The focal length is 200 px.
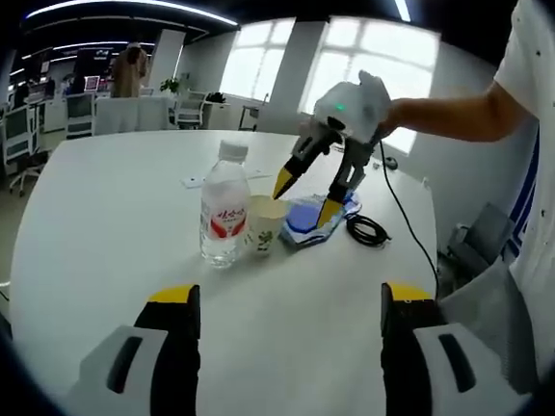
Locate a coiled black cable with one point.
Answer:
[367, 228]

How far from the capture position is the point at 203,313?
0.686ft

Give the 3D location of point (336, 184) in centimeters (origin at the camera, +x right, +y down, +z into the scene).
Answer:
(7.7, -3.0, 25.4)

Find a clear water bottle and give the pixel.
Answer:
(224, 218)

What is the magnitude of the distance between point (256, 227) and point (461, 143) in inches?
98.13

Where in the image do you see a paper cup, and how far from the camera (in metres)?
[264, 223], 0.286 metres

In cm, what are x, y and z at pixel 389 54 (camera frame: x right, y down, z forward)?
(141.7, -197.2, 174.6)

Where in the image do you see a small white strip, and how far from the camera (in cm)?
(194, 180), 48.6 cm

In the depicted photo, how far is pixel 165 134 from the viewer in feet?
2.595

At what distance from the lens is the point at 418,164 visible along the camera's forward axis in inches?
75.09

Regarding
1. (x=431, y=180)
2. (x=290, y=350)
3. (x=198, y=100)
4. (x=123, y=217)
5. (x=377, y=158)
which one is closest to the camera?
(x=290, y=350)

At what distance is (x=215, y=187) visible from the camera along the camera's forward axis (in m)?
0.219

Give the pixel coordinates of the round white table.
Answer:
[112,209]

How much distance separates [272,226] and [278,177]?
0.071 m

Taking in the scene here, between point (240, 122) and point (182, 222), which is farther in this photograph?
point (240, 122)

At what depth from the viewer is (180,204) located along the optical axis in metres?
0.383

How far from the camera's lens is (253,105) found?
3391mm

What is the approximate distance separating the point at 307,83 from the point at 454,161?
2305 mm

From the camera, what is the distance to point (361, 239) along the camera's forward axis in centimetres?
43.0

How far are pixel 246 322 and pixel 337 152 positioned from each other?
140.5 centimetres

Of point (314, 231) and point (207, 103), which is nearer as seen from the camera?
point (314, 231)

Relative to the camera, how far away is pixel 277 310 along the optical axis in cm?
24.1
